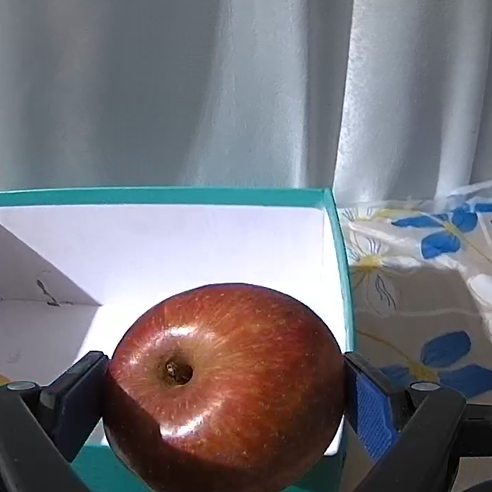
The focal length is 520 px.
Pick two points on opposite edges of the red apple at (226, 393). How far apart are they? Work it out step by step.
Real span: about 5.8 cm
Edges: (103, 393), (344, 393)
Apparent span = 344 - 103 = 241 px
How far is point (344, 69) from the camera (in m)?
0.459
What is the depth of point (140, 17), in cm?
41.5
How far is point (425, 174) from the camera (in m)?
0.513
